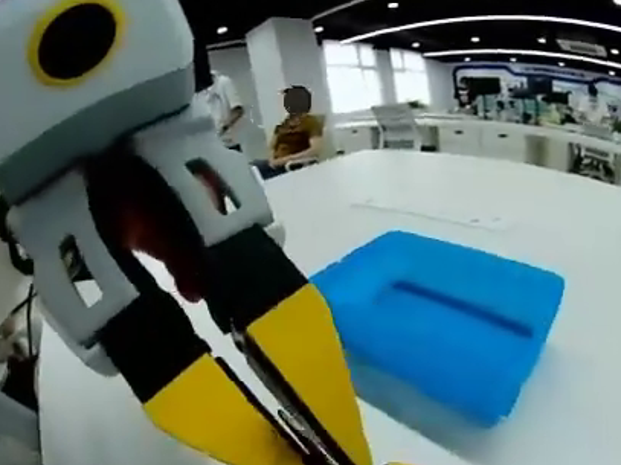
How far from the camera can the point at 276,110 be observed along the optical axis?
4.385 m

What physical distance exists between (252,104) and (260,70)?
610mm

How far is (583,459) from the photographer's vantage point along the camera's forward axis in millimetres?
97

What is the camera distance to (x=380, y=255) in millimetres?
293

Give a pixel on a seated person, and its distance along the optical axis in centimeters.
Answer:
(298, 124), 236.8 centimeters

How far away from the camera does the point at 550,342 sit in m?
0.190

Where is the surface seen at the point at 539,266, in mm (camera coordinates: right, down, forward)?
(251, 25, 291)

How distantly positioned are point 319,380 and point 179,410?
0.115ft

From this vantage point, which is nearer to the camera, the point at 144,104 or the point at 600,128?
the point at 144,104

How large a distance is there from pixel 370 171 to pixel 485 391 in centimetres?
72.6

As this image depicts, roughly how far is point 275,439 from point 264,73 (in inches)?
193.15

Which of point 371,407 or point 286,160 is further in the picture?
point 286,160

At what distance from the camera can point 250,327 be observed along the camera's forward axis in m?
0.070

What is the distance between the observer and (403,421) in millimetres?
164

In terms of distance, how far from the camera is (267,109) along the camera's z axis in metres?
4.483

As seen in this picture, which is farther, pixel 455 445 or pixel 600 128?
pixel 600 128

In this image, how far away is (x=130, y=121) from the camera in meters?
0.090

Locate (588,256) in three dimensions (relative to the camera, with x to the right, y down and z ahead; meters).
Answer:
(0.339, 0.009, 0.290)
